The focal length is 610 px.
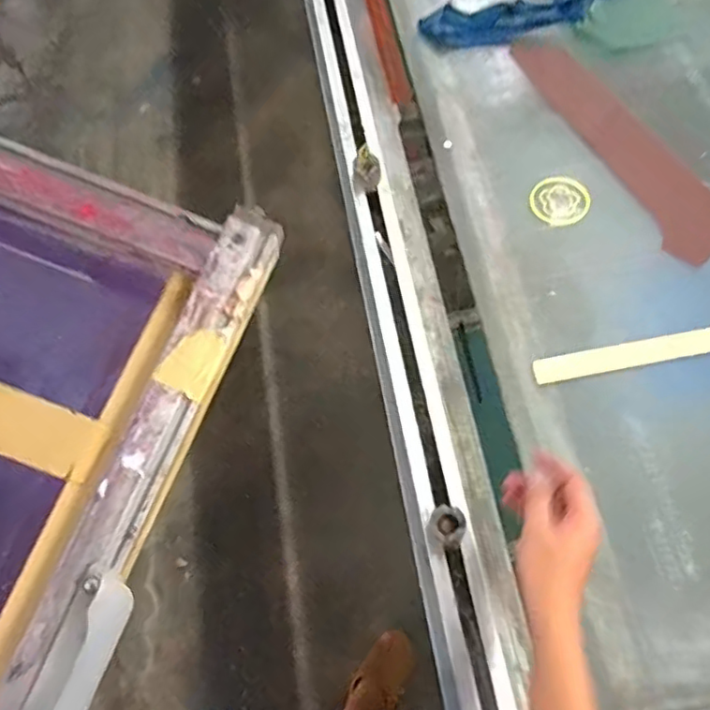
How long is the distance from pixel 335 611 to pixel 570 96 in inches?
42.52

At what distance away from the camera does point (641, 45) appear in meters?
0.956

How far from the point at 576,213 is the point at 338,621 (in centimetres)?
95.8

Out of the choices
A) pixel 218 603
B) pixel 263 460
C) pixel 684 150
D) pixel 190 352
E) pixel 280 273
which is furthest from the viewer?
pixel 280 273

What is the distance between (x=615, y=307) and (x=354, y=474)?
2.802 ft

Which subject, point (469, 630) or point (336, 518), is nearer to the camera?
point (469, 630)

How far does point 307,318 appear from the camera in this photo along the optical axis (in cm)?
168.9

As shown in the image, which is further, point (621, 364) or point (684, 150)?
point (684, 150)

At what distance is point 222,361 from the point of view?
0.460 m

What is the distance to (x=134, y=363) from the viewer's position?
47.1 cm

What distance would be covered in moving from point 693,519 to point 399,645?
788 millimetres

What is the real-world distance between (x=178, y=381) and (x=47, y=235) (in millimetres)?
158

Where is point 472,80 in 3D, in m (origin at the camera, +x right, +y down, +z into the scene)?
(0.181, -0.415, 0.960)

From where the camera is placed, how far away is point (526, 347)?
0.747 m

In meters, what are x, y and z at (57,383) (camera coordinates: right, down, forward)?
(-0.216, 0.022, 0.468)

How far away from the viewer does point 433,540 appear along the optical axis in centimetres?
62.5

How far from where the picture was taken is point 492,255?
810 millimetres

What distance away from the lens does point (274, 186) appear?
1862 millimetres

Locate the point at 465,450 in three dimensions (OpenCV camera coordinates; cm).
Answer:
(12.7, 11.0, 69.4)

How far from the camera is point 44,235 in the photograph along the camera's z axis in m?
0.492

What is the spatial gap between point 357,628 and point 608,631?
78.8 cm

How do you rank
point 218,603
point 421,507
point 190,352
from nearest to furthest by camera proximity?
point 190,352 < point 421,507 < point 218,603

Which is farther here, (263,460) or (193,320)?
(263,460)
